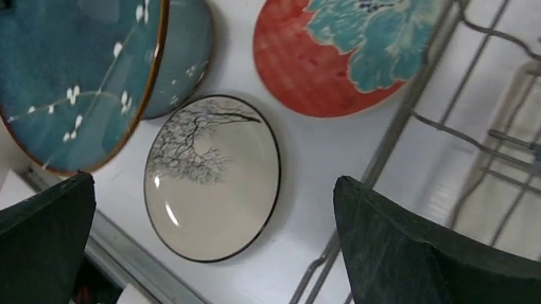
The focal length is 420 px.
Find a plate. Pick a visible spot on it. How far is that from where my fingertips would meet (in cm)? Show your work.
Where the fingertips would meet: at (212, 183), depth ≈ 14.9 cm
Plate: at (213, 162), depth ≈ 54.7 cm
Forward = object depth - fingertip depth = 54.7 - 14.9 = 39.8 cm
Right of the fingertips ≈ -1.4 cm
Down from the fingertips ≈ 2.3 cm
Straight-line distance = √(forward² + right² + down²) = √(39.8² + (-1.4)² + 2.3²) = 39.9 cm
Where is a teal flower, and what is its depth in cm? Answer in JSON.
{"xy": [376, 6], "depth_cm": 46.2}
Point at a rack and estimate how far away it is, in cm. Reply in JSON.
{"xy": [501, 157], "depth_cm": 33.1}
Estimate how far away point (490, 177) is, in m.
0.336
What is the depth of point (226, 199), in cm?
52.4
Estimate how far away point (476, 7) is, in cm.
41.3
